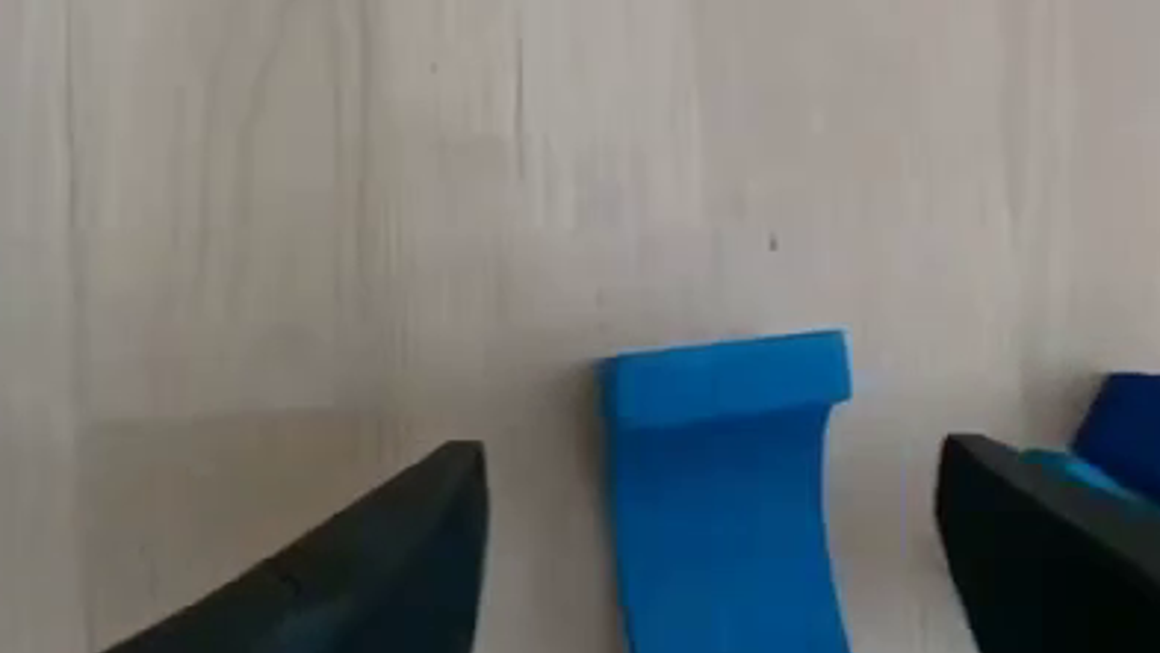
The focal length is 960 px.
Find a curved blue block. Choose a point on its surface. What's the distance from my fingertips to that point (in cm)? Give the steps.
Where the fingertips would meet: pixel (705, 498), depth ≈ 10.9 cm
Curved blue block: pixel (742, 583), depth ≈ 13.1 cm
Ahead = object depth - fingertip depth = 13.1 - 10.9 = 2.2 cm
Right of the fingertips ≈ 0.7 cm
Down from the fingertips ≈ 1.5 cm
Straight-line distance = sqrt(ahead^2 + right^2 + down^2) = sqrt(2.2^2 + 0.7^2 + 1.5^2) = 2.8 cm
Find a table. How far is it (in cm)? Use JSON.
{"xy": [119, 131], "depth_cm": 14.0}
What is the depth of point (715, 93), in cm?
14.5
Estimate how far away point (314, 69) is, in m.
0.141
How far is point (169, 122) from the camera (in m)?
0.140
